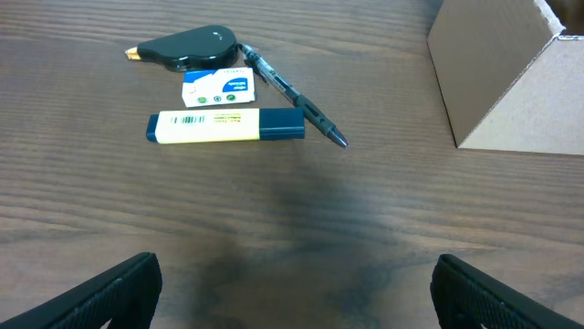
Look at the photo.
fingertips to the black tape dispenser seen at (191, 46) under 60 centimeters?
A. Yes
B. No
A
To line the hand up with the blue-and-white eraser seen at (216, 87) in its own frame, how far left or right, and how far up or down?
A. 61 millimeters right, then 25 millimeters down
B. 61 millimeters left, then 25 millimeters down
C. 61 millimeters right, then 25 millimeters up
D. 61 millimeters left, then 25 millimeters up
D
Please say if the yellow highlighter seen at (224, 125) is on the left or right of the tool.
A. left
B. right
A
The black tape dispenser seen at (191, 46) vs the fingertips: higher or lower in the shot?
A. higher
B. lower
A
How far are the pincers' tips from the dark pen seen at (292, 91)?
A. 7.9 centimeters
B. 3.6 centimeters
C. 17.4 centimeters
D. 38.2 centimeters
C
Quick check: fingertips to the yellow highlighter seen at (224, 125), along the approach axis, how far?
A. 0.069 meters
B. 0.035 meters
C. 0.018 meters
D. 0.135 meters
D
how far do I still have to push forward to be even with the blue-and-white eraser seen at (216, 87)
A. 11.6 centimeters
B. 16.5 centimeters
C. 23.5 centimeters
B
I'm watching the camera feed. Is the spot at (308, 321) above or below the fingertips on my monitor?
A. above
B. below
B
